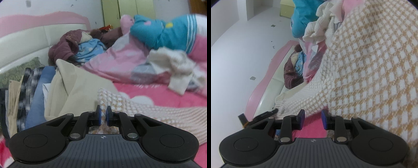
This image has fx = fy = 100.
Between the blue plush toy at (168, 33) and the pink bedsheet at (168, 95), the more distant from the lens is the blue plush toy.
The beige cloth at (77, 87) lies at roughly 0.214m from the camera.
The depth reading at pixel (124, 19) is 0.600m.
